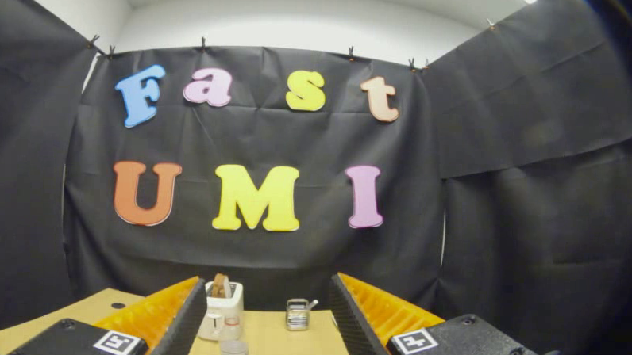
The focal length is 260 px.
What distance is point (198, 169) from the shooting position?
1008 millimetres

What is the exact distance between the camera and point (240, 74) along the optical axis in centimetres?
119.3

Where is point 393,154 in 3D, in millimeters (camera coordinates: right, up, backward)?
(358, 117, -1155)

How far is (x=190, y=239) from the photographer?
91.3cm

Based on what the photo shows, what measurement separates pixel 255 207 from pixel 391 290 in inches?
28.45

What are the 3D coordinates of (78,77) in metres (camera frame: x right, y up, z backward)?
(-1.263, 0.666, -0.874)

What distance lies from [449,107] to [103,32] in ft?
9.417

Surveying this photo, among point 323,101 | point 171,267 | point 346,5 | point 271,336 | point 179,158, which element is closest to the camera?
point 271,336

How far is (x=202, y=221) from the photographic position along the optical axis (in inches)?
37.21

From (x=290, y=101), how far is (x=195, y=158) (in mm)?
537

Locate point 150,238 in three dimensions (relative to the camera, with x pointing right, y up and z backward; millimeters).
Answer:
(-663, -294, -879)

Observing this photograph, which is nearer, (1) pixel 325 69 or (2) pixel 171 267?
(2) pixel 171 267

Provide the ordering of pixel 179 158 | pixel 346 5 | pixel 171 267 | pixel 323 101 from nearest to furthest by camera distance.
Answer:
pixel 171 267 → pixel 179 158 → pixel 323 101 → pixel 346 5

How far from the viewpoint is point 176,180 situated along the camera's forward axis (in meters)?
0.975

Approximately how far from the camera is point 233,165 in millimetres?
1039

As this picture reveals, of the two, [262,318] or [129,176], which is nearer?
[262,318]

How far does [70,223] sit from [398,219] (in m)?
1.532

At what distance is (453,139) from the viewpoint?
3.711 ft

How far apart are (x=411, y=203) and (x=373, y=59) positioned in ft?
3.174

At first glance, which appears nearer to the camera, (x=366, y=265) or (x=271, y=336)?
(x=271, y=336)

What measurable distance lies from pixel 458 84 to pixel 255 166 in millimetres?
1108

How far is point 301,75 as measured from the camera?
125.0cm

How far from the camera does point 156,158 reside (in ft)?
3.239
